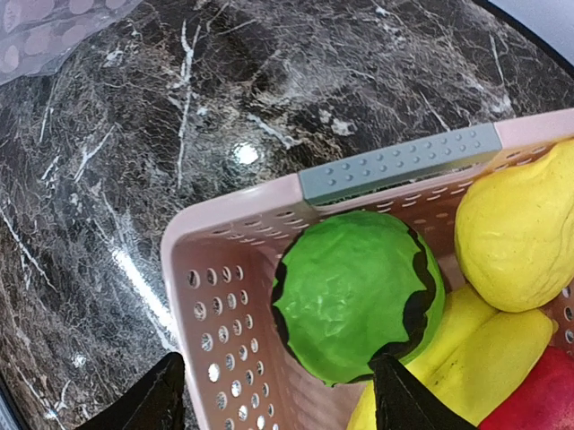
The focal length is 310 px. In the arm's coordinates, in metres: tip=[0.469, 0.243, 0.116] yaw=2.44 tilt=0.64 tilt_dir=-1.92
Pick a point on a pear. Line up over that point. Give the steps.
Pear: pixel (516, 233)
Spot straight below the gripper: (293, 354)
Offset right in the image ≈ 0.092 m
Offset up in the image ≈ 0.044 m
Image right, in the arm's axes = (cos(yaw), sin(yaw)) = (cos(2.44), sin(2.44)) = (-0.764, 0.645)
Image up, in the arm's axes = (-sin(yaw), cos(yaw)) = (-0.645, -0.764)
Move = offset right × image right + offset up × image up = 0.092 × (-0.764, 0.645) + 0.044 × (-0.645, -0.764) = (-0.099, 0.026) m
Target = tip + move = (0.469, 0.243) + (-0.099, 0.026) = (0.370, 0.269) m
Distance to move = √((-0.099)² + 0.026²) = 0.102 m
Already lined up (within 0.02 m)? 0.102 ≥ 0.02, so no
